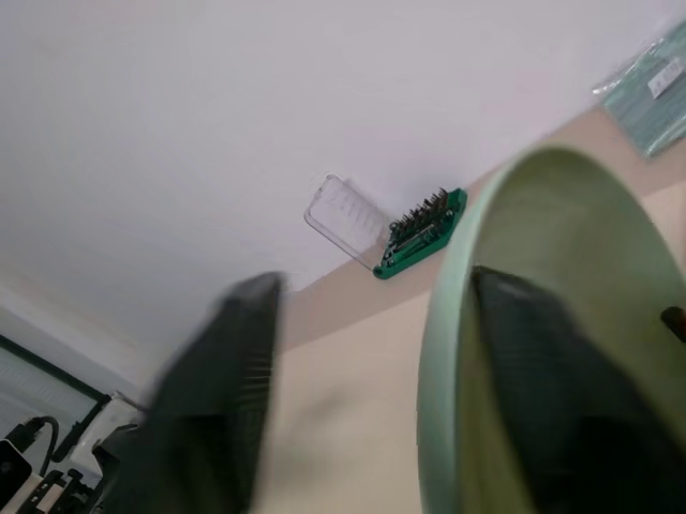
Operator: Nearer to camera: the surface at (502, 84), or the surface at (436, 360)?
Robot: The surface at (436, 360).
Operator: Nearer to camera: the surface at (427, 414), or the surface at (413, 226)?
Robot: The surface at (427, 414).
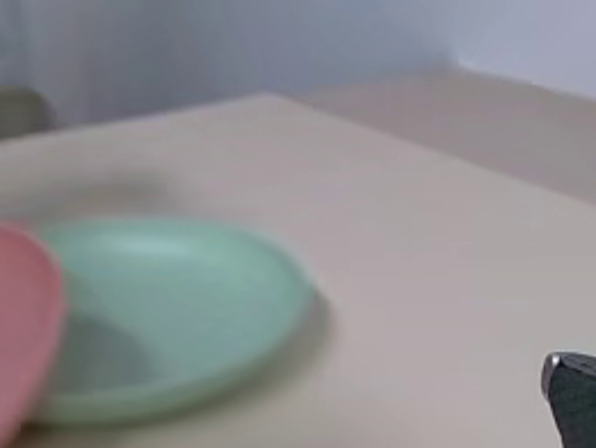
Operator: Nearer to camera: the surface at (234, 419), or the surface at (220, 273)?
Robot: The surface at (234, 419).
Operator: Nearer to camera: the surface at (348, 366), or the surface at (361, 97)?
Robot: The surface at (348, 366).
